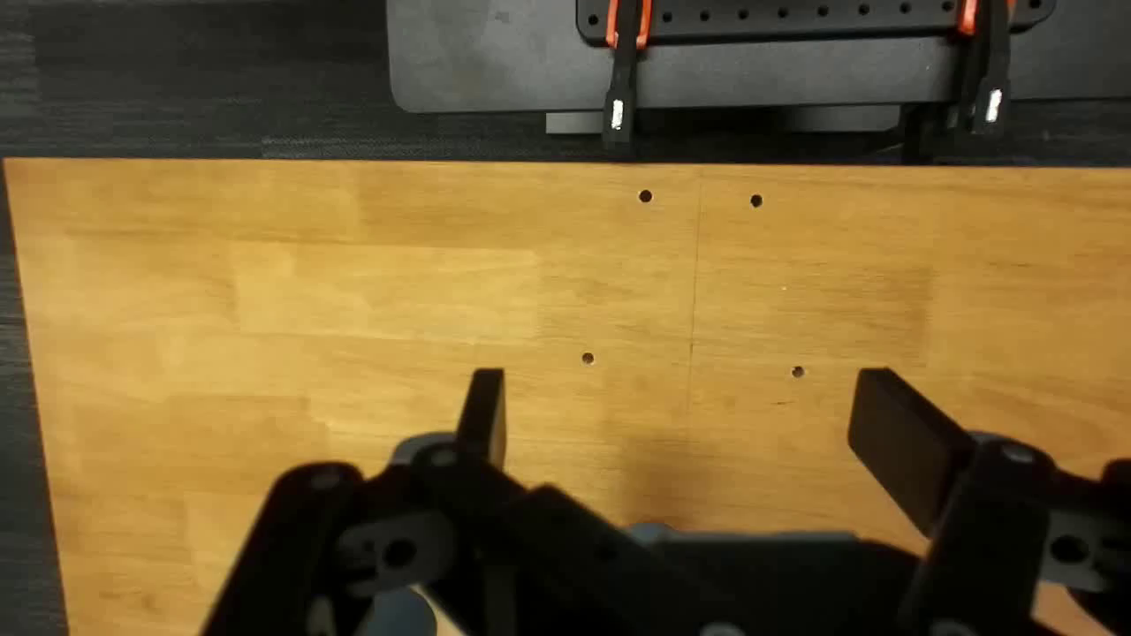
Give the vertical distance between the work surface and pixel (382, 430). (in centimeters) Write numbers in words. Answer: Zero centimetres
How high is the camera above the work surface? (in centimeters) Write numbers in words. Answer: Forty-nine centimetres
